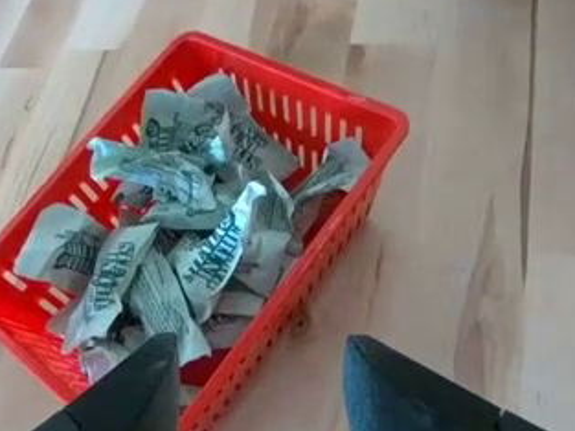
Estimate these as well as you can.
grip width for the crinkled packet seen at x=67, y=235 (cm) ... 3
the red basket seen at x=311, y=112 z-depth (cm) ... 24
